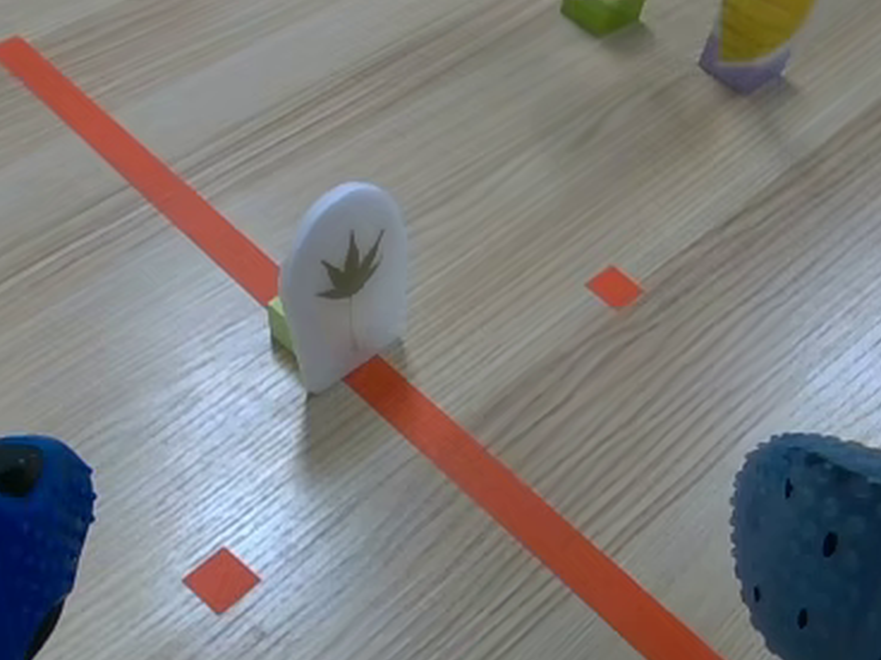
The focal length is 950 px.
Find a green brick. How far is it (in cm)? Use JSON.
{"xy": [599, 15], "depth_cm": 50.7}
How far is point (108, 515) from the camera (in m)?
0.35
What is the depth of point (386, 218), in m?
0.33
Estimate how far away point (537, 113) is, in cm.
47.2
